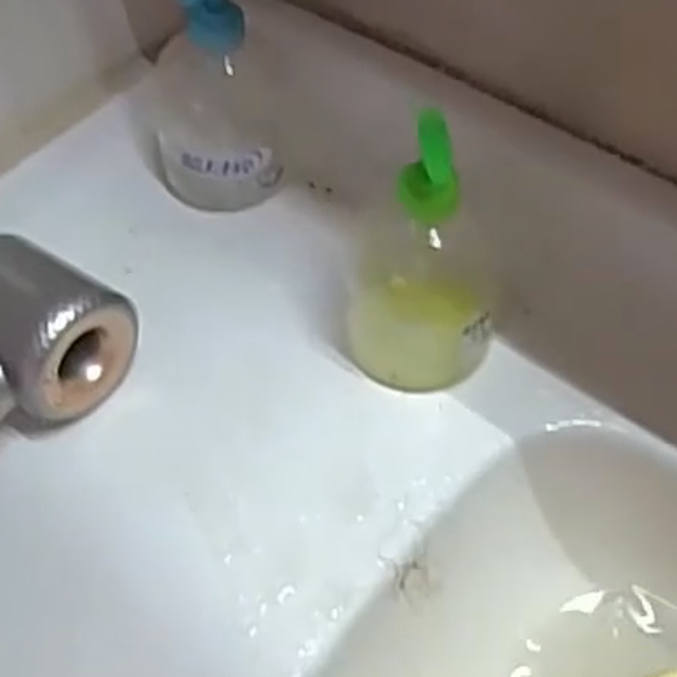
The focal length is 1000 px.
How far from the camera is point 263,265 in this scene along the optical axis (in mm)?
639

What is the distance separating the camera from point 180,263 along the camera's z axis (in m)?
0.636

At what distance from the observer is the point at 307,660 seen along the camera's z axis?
0.491m

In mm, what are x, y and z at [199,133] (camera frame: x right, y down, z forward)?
(-87, -130, 642)

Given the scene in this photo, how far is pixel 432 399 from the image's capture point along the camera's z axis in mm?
574

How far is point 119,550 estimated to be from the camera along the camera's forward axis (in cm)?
52.3

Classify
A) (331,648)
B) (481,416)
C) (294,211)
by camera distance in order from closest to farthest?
(331,648) → (481,416) → (294,211)

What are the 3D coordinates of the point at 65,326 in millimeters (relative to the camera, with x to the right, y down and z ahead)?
(-137, -6, 519)

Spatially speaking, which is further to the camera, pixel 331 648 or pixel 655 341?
pixel 655 341

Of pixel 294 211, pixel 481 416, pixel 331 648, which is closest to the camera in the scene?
pixel 331 648

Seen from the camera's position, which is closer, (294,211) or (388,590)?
(388,590)

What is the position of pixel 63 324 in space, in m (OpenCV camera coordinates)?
(-0.137, -0.007, 0.518)

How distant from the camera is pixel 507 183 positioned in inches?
23.46

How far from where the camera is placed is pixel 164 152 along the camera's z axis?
0.645 metres

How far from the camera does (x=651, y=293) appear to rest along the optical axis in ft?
1.885

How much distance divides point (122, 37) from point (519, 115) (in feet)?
0.870

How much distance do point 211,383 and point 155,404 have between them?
0.110ft

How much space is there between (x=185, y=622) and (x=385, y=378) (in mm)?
167

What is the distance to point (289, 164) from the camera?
658mm

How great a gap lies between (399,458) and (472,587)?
0.083m

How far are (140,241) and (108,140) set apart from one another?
0.250 feet

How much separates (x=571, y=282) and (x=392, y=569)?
203 millimetres

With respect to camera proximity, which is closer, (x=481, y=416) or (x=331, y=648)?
(x=331, y=648)
